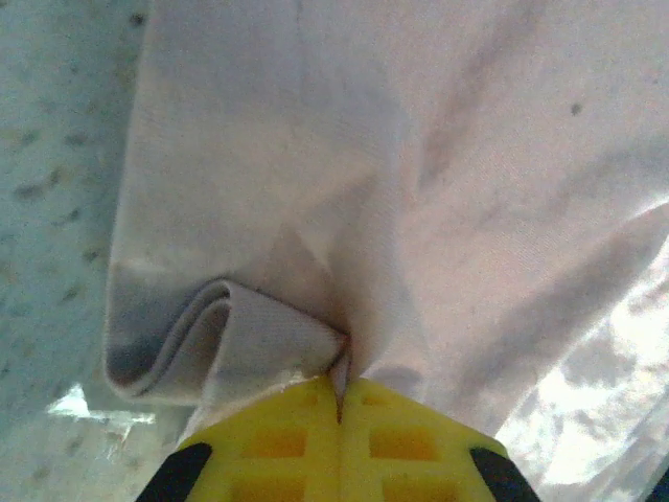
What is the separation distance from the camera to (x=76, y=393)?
7.2cm

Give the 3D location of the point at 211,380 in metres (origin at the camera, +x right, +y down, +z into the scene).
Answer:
(-0.024, 0.026, 0.080)

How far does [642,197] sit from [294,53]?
0.397ft

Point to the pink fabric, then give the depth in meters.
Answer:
(418, 157), 0.094 meters

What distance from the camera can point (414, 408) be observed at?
7.4 cm

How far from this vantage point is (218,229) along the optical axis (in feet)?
0.252

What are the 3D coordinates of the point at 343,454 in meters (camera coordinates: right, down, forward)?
(0.001, 0.031, 0.061)

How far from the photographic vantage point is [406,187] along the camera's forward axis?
0.095 m

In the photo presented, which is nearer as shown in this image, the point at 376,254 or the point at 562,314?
the point at 376,254

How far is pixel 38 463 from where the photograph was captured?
0.240 ft

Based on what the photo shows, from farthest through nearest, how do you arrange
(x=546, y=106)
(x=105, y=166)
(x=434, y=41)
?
(x=546, y=106) > (x=434, y=41) > (x=105, y=166)

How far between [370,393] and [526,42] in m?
0.088

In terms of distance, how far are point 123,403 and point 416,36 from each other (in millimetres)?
93

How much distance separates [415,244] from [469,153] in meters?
0.026

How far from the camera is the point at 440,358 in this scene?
0.419 feet

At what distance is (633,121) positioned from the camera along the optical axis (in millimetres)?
119

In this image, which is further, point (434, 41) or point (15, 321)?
point (434, 41)

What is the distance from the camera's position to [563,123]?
0.112 m
